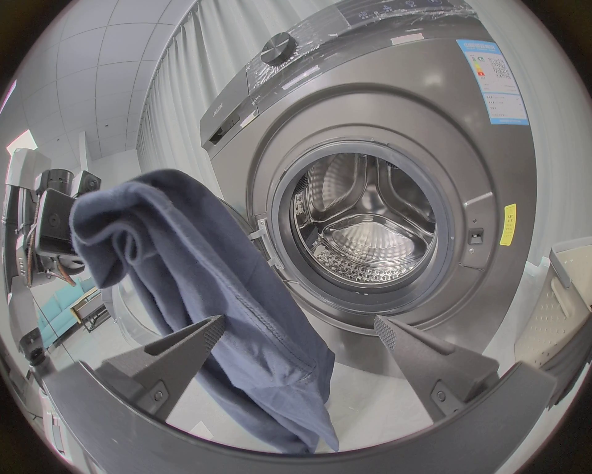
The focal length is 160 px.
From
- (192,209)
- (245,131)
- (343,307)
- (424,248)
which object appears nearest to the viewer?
(192,209)

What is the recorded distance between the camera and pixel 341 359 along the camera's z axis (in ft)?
1.39

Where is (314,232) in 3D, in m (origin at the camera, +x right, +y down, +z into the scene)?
(0.065, -0.015, 0.599)

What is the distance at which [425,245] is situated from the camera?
42.7 cm

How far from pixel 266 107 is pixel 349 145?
156mm

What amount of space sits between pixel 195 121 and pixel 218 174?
1.25 metres

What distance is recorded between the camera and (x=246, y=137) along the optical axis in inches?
10.68

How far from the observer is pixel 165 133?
1425 millimetres

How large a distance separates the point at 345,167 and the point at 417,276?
380mm

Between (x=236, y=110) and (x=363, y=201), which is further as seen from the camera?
(x=363, y=201)

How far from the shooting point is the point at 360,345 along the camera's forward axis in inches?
13.41

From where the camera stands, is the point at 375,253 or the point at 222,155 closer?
the point at 222,155

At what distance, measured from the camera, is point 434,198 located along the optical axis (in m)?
0.16

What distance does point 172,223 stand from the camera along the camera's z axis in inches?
3.18

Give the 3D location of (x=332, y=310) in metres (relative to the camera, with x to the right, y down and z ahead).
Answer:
(0.083, 0.175, 0.354)

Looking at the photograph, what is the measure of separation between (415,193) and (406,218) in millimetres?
84

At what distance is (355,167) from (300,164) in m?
0.29

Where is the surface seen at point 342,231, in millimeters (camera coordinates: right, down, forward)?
(171, -18, 590)

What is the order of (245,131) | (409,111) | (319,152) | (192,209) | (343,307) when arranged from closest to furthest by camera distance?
(192,209) < (409,111) < (319,152) < (245,131) < (343,307)

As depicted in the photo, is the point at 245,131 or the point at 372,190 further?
the point at 372,190

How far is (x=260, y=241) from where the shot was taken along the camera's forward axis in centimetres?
37.1

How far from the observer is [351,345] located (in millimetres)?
359

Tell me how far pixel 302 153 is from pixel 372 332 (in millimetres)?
387
